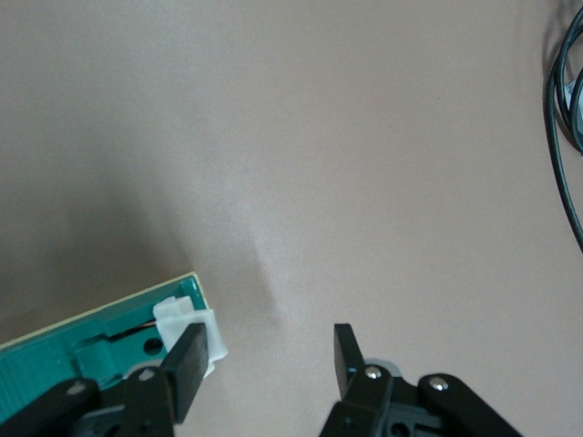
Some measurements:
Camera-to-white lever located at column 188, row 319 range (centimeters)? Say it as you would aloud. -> sixteen centimetres
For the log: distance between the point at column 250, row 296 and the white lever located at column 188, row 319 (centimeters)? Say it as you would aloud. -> seven centimetres
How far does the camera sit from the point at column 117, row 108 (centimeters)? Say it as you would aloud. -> twenty-one centimetres
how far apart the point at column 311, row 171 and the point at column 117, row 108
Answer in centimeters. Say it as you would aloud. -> thirteen centimetres
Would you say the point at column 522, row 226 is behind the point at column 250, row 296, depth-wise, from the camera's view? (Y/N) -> Y
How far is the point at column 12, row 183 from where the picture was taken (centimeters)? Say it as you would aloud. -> nineteen centimetres
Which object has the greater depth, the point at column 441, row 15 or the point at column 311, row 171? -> the point at column 441, row 15
